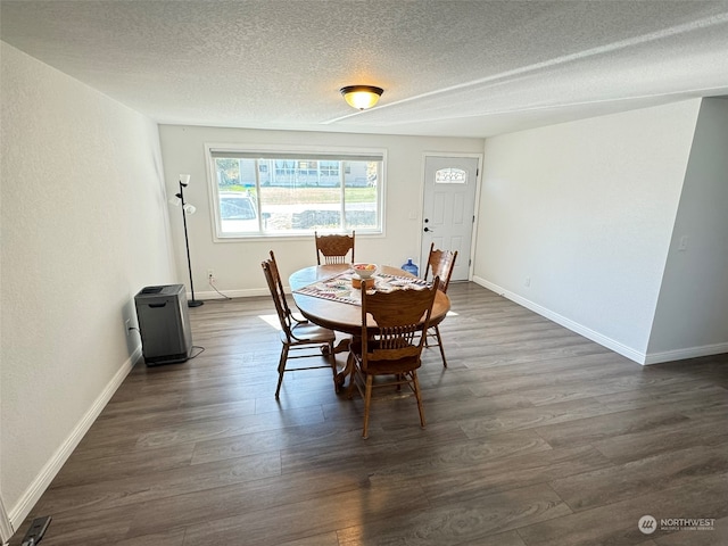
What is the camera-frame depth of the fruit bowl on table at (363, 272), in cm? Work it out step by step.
Edge pixels: (353, 268), (376, 268)
Physical size across the line of sight ≈ 19.4 cm
Apparent size = 376 − 353 = 23 px
Focal length ≈ 340 px
Distance from the camera = focal length × physical size ÷ apparent size = 340 × 19.4 ÷ 23 = 286.8 cm
